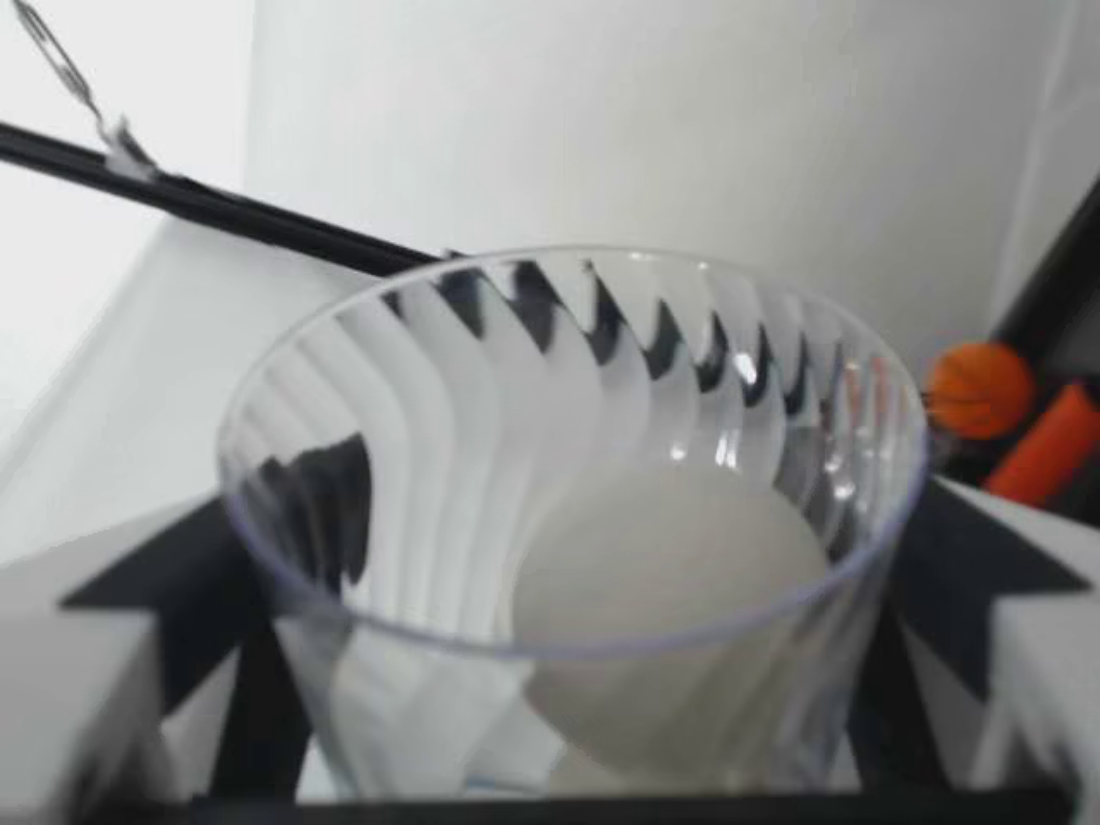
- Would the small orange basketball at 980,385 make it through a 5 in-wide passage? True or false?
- True
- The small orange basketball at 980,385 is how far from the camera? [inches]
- ~28.3 in
